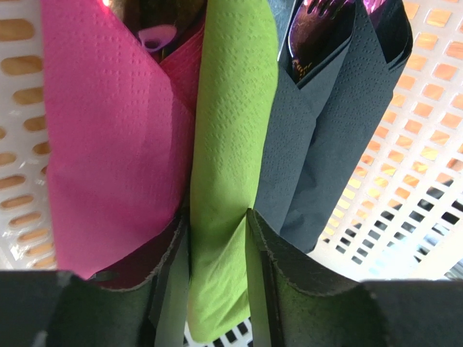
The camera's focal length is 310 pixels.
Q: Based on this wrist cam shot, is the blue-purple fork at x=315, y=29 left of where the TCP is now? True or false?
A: False.
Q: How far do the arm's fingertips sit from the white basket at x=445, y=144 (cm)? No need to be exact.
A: 13 cm.
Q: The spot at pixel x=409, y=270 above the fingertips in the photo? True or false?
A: False.
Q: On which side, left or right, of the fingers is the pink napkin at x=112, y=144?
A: Left.
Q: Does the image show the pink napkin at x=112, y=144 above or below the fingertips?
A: Above.
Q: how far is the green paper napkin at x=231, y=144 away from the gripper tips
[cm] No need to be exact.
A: 5 cm.
